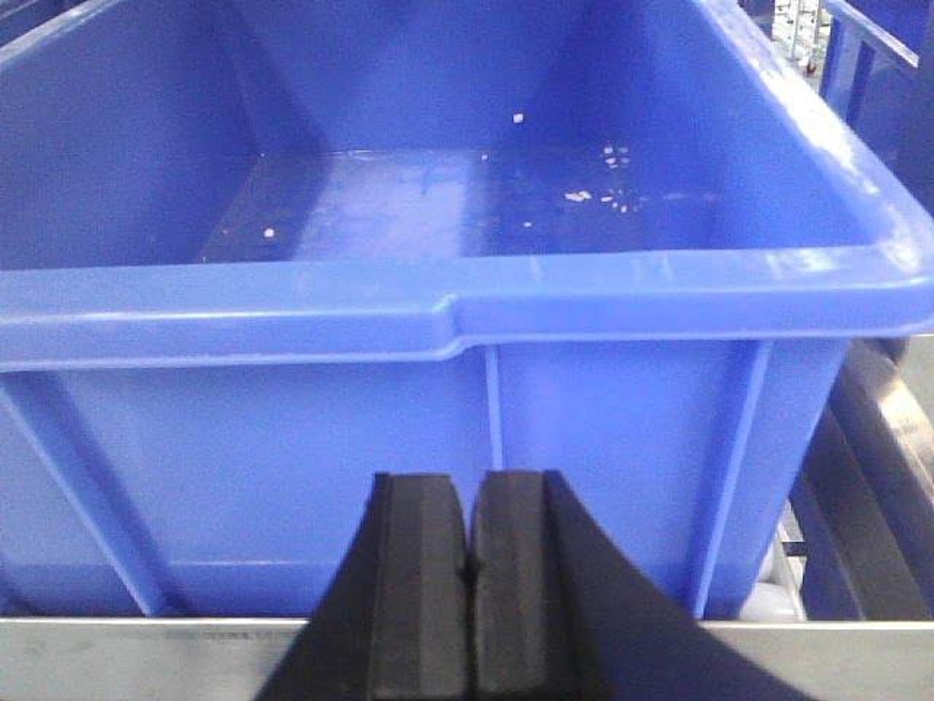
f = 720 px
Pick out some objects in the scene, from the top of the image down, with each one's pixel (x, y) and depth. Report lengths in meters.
1. blue plastic bin: [871, 54], 0.890 m
2. blue plastic bin: [260, 260], 0.499 m

